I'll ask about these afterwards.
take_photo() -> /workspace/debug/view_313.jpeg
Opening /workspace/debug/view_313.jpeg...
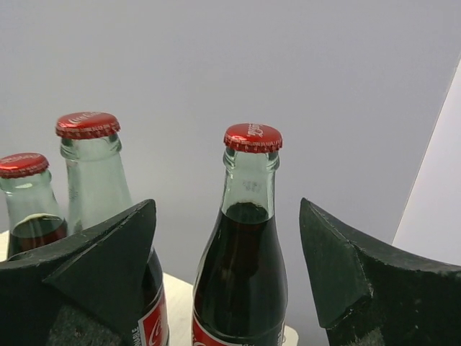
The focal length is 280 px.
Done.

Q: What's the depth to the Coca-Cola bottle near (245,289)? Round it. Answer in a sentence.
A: The camera depth at the Coca-Cola bottle near (245,289) is 15 cm.
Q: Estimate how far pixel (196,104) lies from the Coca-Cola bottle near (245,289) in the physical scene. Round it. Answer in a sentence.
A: The distance separating the Coca-Cola bottle near (245,289) and pixel (196,104) is roughly 32 cm.
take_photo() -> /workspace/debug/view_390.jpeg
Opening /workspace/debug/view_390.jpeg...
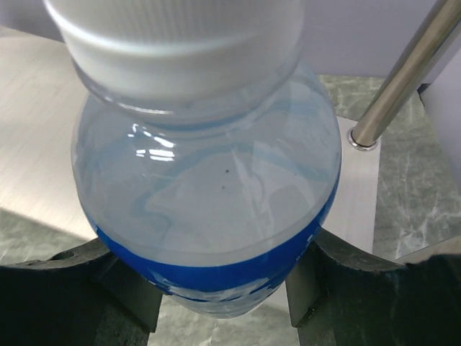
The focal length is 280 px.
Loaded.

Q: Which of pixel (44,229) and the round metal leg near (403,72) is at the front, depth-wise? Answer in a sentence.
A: Of the round metal leg near (403,72) and pixel (44,229), the one nearer the lens is the round metal leg near (403,72).
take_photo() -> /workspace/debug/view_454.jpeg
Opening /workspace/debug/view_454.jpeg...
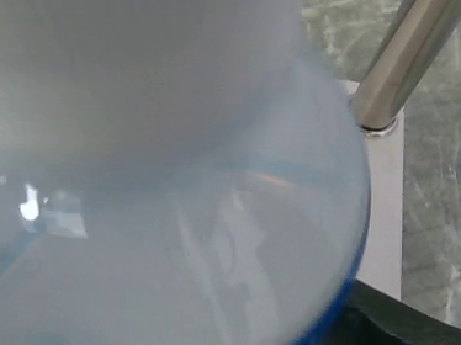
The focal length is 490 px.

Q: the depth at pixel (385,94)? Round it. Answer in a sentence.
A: The distance from the camera to pixel (385,94) comes out to 25 cm.
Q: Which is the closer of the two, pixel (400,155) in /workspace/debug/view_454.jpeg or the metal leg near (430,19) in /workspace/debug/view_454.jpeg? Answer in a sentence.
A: From the camera's viewpoint, the closer of pixel (400,155) in /workspace/debug/view_454.jpeg and the metal leg near (430,19) in /workspace/debug/view_454.jpeg is the metal leg near (430,19) in /workspace/debug/view_454.jpeg.
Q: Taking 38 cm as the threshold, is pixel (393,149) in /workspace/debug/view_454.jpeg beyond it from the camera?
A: No
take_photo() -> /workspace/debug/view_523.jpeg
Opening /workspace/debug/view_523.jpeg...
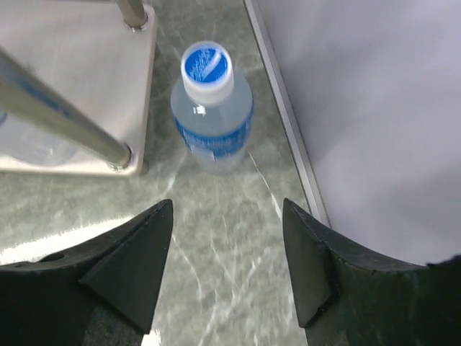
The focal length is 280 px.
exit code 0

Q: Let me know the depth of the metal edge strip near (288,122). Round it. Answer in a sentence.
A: The metal edge strip near (288,122) lies at roughly 38 cm from the camera.
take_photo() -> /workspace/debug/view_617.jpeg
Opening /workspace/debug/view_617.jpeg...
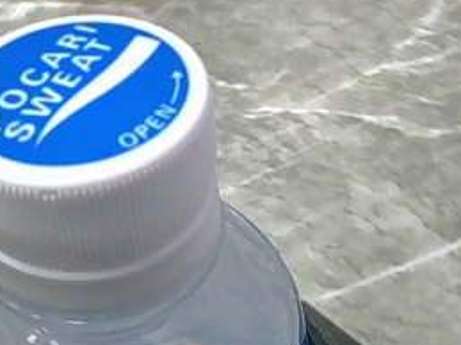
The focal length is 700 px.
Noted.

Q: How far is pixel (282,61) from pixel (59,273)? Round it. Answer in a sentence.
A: Pixel (59,273) lies at a distance from pixel (282,61) of about 34 cm.
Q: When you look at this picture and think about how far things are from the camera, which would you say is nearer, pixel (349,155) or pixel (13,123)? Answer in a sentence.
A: Of pixel (349,155) and pixel (13,123), the camera is closer to pixel (13,123).
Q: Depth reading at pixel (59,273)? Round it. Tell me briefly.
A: Pixel (59,273) has a depth from the camera of 8 cm.
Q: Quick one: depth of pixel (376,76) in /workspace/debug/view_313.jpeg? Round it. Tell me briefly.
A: The depth of pixel (376,76) in /workspace/debug/view_313.jpeg is 37 cm.
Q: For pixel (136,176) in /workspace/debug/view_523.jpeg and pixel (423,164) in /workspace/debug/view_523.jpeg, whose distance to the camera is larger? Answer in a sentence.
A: Of pixel (136,176) in /workspace/debug/view_523.jpeg and pixel (423,164) in /workspace/debug/view_523.jpeg, the more distant from the viewpoint is pixel (136,176) in /workspace/debug/view_523.jpeg.
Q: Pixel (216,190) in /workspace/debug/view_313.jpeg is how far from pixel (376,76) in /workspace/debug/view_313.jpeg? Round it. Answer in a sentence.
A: The straight-line distance between pixel (376,76) in /workspace/debug/view_313.jpeg and pixel (216,190) in /workspace/debug/view_313.jpeg is 28 cm.
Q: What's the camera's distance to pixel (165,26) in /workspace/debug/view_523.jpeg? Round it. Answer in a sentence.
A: Pixel (165,26) in /workspace/debug/view_523.jpeg has a depth from the camera of 39 cm.
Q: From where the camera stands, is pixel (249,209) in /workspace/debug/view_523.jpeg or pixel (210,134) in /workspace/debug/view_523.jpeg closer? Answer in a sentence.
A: Measured from the camera, the closer of pixel (249,209) in /workspace/debug/view_523.jpeg and pixel (210,134) in /workspace/debug/view_523.jpeg is pixel (210,134) in /workspace/debug/view_523.jpeg.
